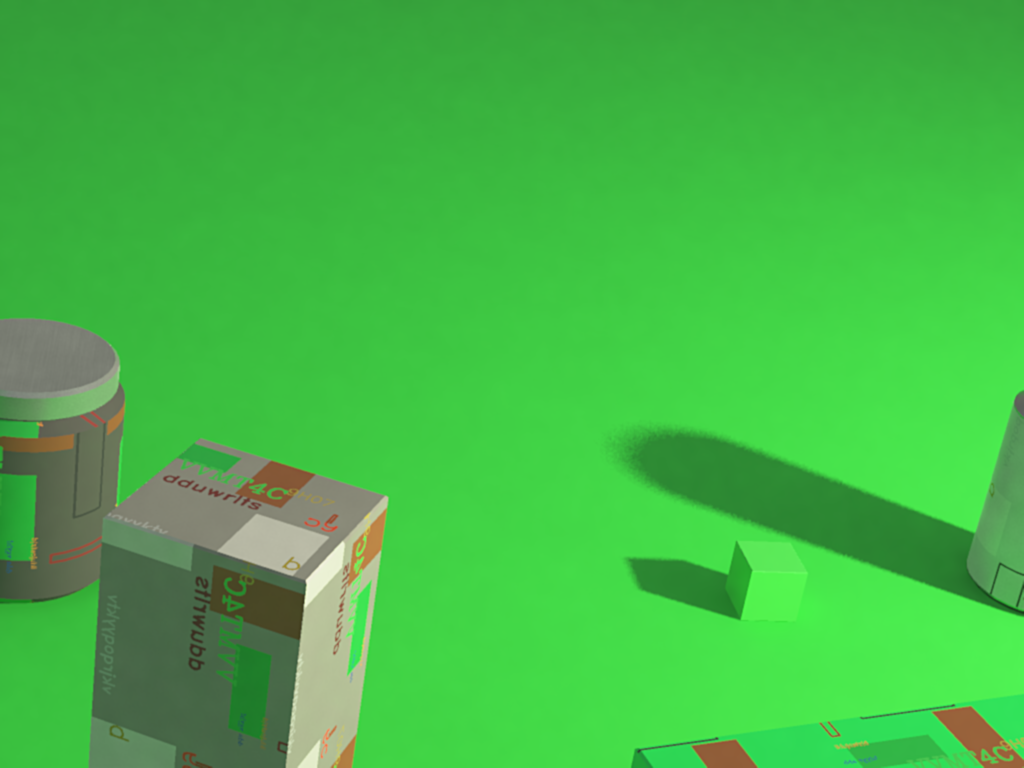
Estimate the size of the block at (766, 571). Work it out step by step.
Physical size: about 4.0 cm
Edge pixels: (765, 620), (767, 542)
Apparent size = sqrt((767 - 765)^2 + (620 - 542)^2) = 78 px
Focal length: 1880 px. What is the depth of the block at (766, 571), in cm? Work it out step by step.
Distance from the camera = focal length * physical size / apparent size = 1880 * 4.0 / 78 = 96.4 cm
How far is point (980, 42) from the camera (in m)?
2.168
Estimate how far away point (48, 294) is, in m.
1.194
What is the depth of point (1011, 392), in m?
1.277
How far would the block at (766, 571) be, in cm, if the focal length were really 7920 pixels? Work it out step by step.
Distance from the camera = focal length * physical size / apparent size = 7920 * 4.0 / 78 = 406.2 cm
